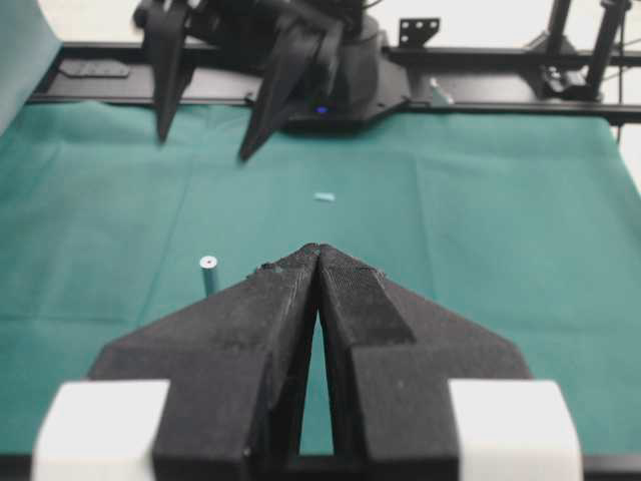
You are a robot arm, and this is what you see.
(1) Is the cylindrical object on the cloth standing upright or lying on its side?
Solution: Standing upright
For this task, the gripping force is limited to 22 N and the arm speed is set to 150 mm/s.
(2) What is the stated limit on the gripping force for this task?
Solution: 22 N
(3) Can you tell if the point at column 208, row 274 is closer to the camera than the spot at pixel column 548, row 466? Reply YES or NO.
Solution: NO.
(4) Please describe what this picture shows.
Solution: A dark gripper with white pads is seen above a table covered in green cloth, on which a small cylinder stands and a small pale piece lies, with a second dark robotic gripper and a metal frame in the background.
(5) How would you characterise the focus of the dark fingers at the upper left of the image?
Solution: Somewhat blurred
